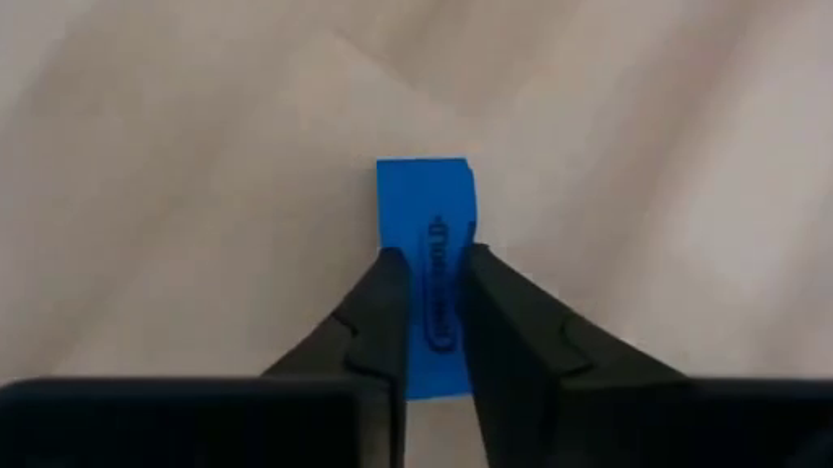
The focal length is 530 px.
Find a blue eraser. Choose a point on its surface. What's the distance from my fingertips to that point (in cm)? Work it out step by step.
Where the fingertips would meet: pixel (430, 268), depth ≈ 10.9 cm
Blue eraser: pixel (426, 186), depth ≈ 10.9 cm
Forward = object depth - fingertip depth = 10.9 - 10.9 = 0.0 cm
Right of the fingertips ≈ -0.1 cm
Down from the fingertips ≈ -1.7 cm
Distance = sqrt(forward^2 + right^2 + down^2) = sqrt(0.0^2 + (-0.1)^2 + (-1.7)^2) = 1.7 cm
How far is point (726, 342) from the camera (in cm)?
12.3
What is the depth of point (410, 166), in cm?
11.0
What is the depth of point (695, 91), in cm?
13.3
